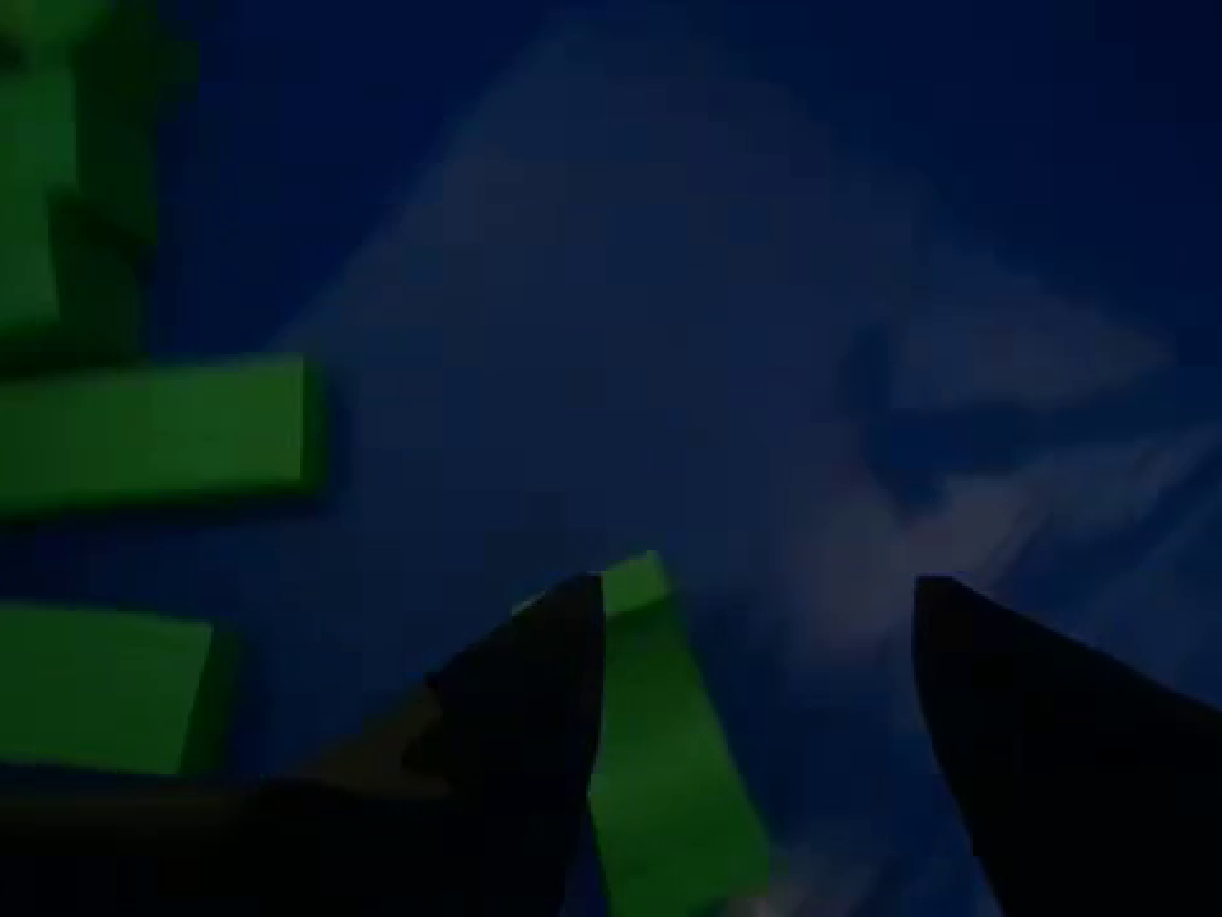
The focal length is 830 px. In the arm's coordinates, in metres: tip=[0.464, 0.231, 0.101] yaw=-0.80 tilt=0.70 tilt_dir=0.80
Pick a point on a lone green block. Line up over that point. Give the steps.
Lone green block: at (668, 762)
Going straight down, the gripper lands at: (748, 671)
Offset right in the picture ≈ -0.016 m
Offset up in the picture ≈ -0.018 m
Picture right, in the arm's axes = (cos(yaw), sin(yaw)) = (cos(-0.80), sin(-0.80)) = (0.697, -0.717)
Picture up, in the arm's axes = (-sin(yaw), cos(yaw)) = (0.717, 0.697)
Move = offset right × picture right + offset up × picture up = -0.016 × (0.697, -0.717) + (-0.018) × (0.717, 0.697) = (-0.024, -0.001) m
New position = tip + move = (0.464, 0.231) + (-0.024, -0.001) = (0.440, 0.230) m
Length of the move = √((-0.024)² + (-0.001)²) = 0.024 m
Lined up before moving (within 0.02 m)? 0.024 ≥ 0.02, so no
